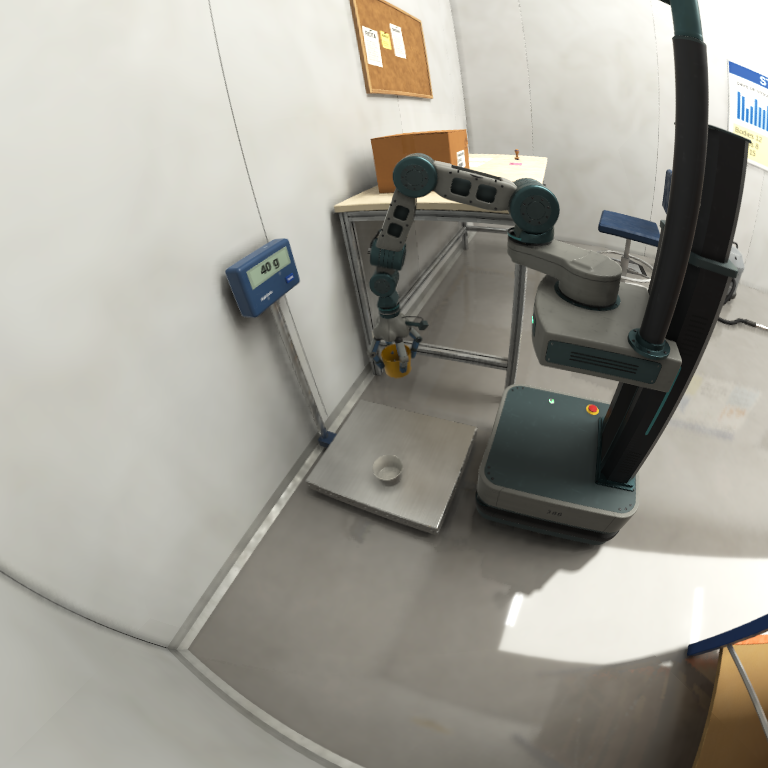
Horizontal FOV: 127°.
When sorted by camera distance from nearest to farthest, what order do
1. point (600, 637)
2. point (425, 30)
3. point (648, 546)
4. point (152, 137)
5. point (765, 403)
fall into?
point (152, 137) → point (600, 637) → point (648, 546) → point (765, 403) → point (425, 30)

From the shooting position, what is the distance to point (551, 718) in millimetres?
551

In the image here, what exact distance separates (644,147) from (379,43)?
2.38 meters

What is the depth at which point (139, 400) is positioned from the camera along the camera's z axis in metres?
0.69

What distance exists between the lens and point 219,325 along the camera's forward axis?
0.88m

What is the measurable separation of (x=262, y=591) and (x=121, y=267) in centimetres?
105.3

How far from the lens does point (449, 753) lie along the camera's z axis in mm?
535

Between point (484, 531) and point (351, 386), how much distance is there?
0.89 m

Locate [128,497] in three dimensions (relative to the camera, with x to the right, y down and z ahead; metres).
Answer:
(-0.644, 0.286, 0.676)

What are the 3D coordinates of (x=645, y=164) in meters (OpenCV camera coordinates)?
(2.245, -1.884, 1.945)

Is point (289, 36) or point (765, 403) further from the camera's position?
point (765, 403)

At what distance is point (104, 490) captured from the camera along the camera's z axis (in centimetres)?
61.1

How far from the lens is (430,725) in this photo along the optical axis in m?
0.61

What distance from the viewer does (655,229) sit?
1467 millimetres

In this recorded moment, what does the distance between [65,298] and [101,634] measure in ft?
2.71

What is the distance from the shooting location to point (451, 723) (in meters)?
0.61

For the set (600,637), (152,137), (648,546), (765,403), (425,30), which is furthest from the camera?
(425,30)

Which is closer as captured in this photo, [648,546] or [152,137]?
[152,137]

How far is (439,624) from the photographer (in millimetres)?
847

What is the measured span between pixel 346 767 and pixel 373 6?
2.89 metres

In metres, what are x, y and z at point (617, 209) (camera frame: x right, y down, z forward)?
(2.109, -1.576, 2.356)

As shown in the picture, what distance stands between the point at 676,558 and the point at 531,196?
1.23 m

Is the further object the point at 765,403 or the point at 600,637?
the point at 765,403
